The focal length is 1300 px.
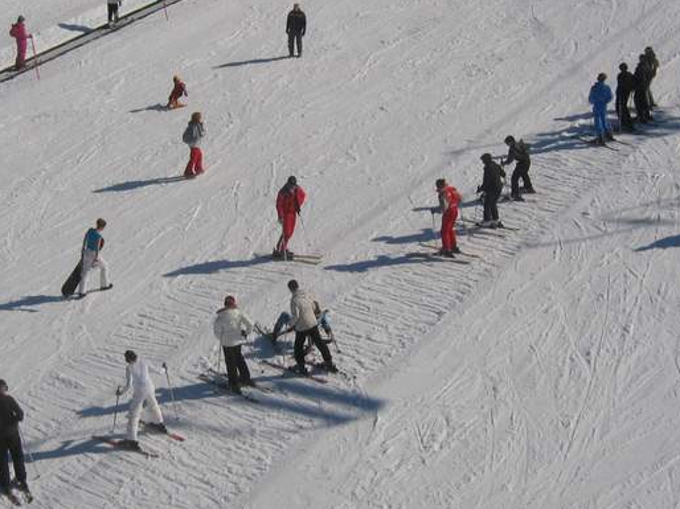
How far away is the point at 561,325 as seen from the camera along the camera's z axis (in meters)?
15.3

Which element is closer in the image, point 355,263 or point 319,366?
point 319,366

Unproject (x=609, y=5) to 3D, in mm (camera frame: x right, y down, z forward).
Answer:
(5505, -5087, 26529)

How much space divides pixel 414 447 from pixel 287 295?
4.01m

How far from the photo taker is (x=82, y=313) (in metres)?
16.8

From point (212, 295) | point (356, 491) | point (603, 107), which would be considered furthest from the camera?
point (603, 107)

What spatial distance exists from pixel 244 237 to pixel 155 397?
476 centimetres

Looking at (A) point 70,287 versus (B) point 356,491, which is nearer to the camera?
(B) point 356,491

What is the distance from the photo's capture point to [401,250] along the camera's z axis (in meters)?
17.5

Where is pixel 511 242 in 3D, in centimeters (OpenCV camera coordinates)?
(229, -16, 1741)

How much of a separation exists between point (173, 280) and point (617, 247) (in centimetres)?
589

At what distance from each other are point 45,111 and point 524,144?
10.1 meters

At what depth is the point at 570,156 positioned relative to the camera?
19917 millimetres

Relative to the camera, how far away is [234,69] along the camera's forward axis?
25120 millimetres

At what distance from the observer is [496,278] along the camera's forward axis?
16491 mm

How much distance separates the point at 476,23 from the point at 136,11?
8.20m

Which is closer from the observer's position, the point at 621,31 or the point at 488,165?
the point at 488,165

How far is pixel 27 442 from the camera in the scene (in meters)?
14.0

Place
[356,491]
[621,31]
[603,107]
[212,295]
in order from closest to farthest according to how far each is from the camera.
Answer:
[356,491] → [212,295] → [603,107] → [621,31]

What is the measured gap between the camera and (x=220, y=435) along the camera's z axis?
13668 mm

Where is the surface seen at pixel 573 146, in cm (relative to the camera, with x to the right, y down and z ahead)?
(364, -169, 2027)

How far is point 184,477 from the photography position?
13.0 m

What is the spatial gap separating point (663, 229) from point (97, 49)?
14.3 metres
